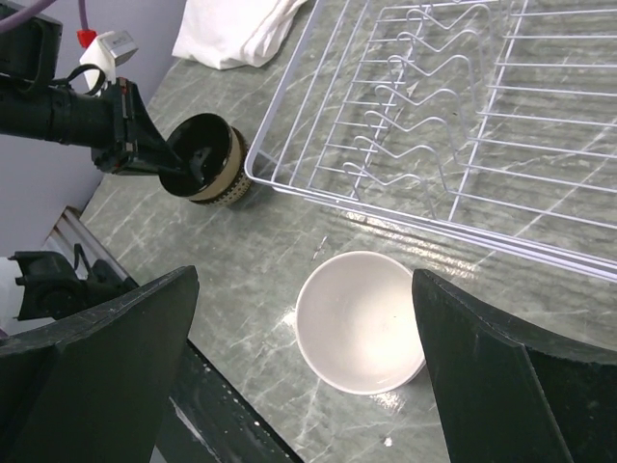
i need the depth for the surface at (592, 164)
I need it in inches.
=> 13.4 in
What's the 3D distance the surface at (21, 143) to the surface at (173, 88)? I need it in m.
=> 0.276 m
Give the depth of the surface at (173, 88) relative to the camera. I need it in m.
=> 0.706 m
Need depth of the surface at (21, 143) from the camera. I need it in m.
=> 0.656 m
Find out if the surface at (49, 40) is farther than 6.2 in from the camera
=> Yes
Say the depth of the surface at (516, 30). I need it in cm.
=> 41.4 cm
